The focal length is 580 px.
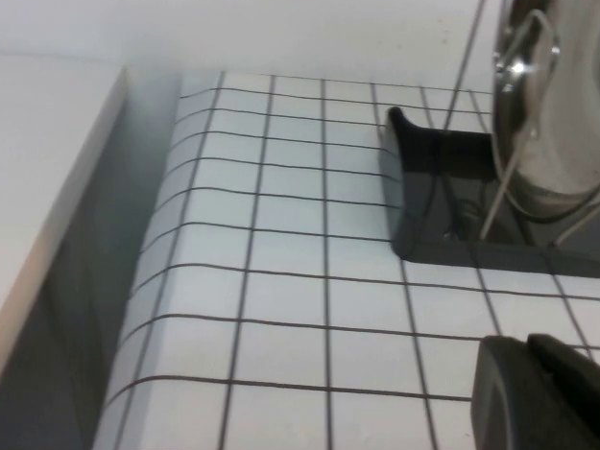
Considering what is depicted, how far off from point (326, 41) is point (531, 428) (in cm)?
54.6

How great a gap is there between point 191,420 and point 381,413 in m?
0.10

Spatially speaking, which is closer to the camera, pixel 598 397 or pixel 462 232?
pixel 598 397

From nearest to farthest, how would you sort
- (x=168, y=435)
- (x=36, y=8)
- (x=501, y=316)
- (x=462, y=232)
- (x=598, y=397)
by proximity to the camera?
(x=598, y=397), (x=168, y=435), (x=501, y=316), (x=462, y=232), (x=36, y=8)

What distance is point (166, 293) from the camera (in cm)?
35.4

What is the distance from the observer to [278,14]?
563 millimetres

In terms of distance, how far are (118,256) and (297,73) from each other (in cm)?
34.4

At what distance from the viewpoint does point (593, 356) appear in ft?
1.10

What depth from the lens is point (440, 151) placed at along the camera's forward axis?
1.650ft

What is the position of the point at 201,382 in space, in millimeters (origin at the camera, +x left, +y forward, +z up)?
(52, 305, -83)

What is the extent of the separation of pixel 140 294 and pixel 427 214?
0.730ft

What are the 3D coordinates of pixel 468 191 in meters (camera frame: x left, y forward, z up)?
(-0.138, 0.478, 0.028)

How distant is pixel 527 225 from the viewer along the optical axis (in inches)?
17.32

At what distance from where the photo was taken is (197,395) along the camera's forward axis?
0.30 m

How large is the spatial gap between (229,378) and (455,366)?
12.5 centimetres

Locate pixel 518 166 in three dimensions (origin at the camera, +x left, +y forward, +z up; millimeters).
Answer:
(-149, 399, 40)

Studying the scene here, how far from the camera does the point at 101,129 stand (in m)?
0.50

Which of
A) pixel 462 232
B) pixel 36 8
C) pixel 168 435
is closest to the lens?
pixel 168 435

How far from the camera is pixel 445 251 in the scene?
37.7 centimetres

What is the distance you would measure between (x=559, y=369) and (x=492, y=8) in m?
0.55

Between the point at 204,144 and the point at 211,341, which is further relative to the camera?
the point at 204,144

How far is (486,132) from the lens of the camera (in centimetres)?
54.9

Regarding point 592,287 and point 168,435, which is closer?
point 168,435
